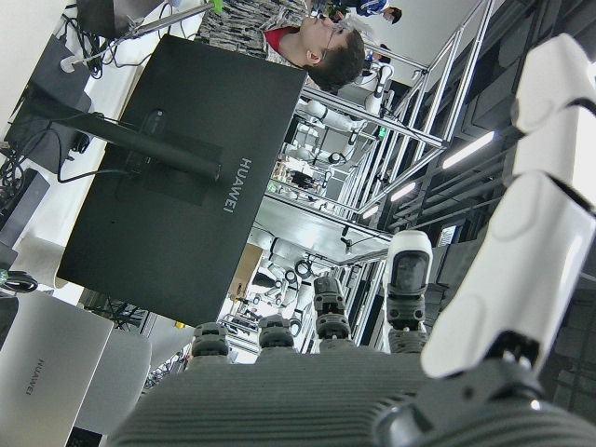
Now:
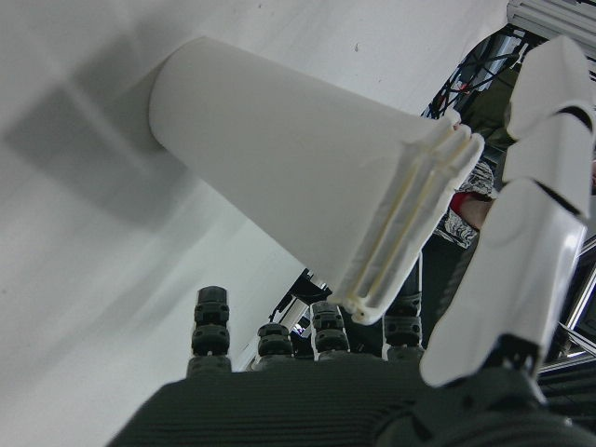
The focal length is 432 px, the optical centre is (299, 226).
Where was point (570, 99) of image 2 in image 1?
moved
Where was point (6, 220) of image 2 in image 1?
out of view
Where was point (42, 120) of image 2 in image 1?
out of view
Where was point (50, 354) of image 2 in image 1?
out of view
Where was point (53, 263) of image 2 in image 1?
out of view
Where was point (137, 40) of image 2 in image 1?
out of view
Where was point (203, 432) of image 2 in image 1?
on the gripper
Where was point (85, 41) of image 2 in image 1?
out of view
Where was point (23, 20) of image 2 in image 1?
out of view
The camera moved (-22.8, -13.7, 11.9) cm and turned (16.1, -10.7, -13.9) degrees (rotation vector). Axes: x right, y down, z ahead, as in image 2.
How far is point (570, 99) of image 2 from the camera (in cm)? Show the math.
Match in image 1: it moved, so can't triangulate
Estimated depth ≈ 8.5 cm
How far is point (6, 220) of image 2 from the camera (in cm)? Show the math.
Match in image 1: out of view, so can't triangulate
Estimated depth ≈ 14.6 cm
